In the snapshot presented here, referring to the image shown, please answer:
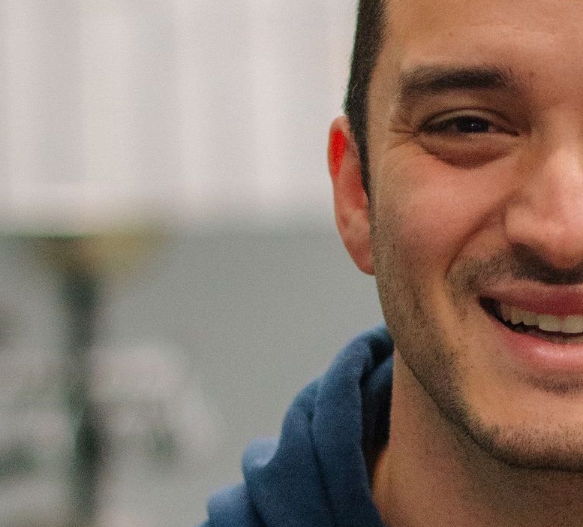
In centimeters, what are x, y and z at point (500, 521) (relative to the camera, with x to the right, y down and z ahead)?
(14, 17, 105)

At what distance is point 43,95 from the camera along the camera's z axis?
17.5 feet

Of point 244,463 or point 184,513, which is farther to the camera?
point 184,513

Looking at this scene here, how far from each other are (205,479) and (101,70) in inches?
54.4

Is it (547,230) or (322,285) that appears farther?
(322,285)

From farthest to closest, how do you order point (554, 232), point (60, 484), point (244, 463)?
point (60, 484) → point (244, 463) → point (554, 232)

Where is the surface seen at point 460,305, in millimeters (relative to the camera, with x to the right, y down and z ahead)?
(106, 27, 998)

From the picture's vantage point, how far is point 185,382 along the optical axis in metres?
5.29

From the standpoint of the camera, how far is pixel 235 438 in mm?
5281

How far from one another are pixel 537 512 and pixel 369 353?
226 mm

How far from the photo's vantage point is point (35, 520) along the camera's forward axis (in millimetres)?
3949

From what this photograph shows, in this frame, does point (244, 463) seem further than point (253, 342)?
No

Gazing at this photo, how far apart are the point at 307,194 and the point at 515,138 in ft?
14.1

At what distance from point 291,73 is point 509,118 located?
4336 millimetres

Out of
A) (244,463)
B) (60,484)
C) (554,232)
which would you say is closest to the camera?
(554,232)

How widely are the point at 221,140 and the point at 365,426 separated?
4179 millimetres

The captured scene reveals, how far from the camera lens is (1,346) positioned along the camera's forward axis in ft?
16.9

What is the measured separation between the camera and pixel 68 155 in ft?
17.5

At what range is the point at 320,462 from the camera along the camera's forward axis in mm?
1131

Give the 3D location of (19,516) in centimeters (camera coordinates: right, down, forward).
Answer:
(-78, 73, 468)

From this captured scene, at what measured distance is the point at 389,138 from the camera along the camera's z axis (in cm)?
104

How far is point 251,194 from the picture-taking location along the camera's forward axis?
17.4 feet

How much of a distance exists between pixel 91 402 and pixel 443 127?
3061 millimetres
